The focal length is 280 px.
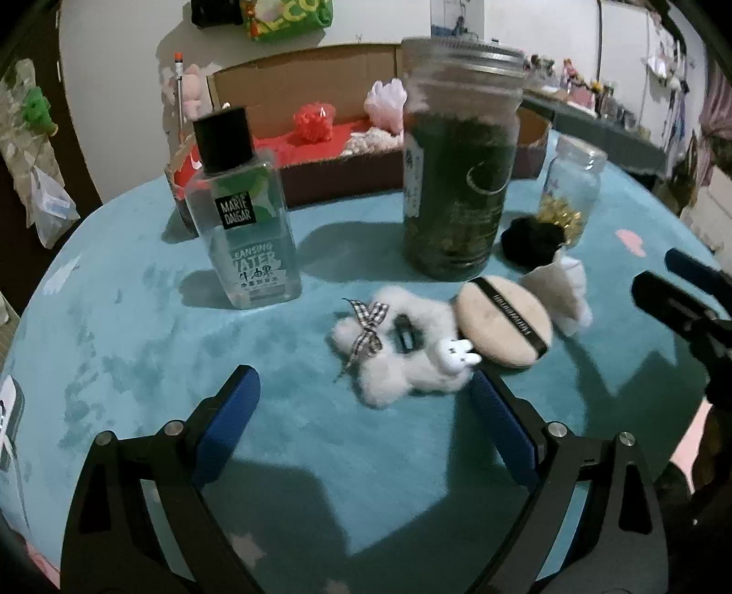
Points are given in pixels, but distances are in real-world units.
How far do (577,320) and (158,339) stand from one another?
0.240 m

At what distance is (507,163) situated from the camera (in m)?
0.110

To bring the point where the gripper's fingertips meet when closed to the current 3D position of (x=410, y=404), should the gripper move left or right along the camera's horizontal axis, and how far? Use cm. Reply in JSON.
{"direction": "right", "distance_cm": 2.0}

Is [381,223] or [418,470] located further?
[381,223]

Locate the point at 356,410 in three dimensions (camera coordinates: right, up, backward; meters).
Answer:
(-0.003, -0.049, -0.110)

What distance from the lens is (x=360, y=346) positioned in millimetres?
116

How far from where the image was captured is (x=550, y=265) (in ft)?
0.431

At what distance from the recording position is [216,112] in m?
0.091

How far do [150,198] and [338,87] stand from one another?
32.6 cm

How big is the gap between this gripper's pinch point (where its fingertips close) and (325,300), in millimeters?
43

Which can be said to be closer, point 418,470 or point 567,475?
point 567,475

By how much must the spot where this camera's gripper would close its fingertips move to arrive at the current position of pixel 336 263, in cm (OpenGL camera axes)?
(-1.6, 5.2, -4.2)

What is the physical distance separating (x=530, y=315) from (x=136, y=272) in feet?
0.940

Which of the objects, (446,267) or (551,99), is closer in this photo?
(446,267)

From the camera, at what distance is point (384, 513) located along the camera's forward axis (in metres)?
0.080

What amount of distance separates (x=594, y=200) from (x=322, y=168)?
0.683 ft

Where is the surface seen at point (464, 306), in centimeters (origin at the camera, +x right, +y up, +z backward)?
(4.7, -0.7, -12.6)

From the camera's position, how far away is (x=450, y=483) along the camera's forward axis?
0.086 m

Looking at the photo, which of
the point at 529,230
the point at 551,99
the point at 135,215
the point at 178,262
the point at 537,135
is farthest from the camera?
the point at 551,99

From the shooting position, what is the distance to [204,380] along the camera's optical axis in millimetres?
120

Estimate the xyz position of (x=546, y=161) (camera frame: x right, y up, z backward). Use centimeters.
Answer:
(25.8, 18.4, -30.6)

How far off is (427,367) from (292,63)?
1.440 feet

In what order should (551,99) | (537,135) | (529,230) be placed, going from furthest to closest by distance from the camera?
(551,99) > (537,135) > (529,230)

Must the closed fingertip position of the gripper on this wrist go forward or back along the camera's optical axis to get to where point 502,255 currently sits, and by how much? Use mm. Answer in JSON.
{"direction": "forward", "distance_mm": 41}

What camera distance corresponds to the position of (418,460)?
0.307 ft

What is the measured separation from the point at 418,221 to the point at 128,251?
27.5 cm

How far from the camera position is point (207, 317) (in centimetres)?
14.8
